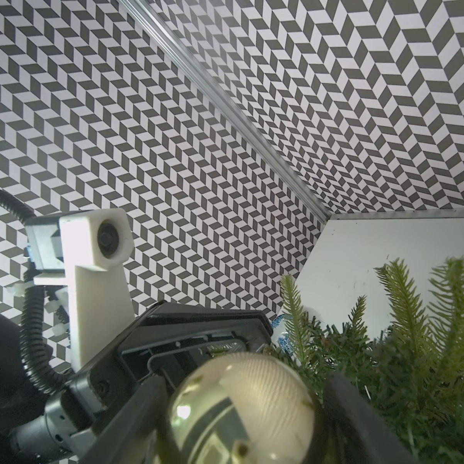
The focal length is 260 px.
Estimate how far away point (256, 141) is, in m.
0.72
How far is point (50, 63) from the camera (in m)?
0.52
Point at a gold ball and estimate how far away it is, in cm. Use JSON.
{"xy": [242, 414], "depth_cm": 6.9}
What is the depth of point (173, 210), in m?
0.65
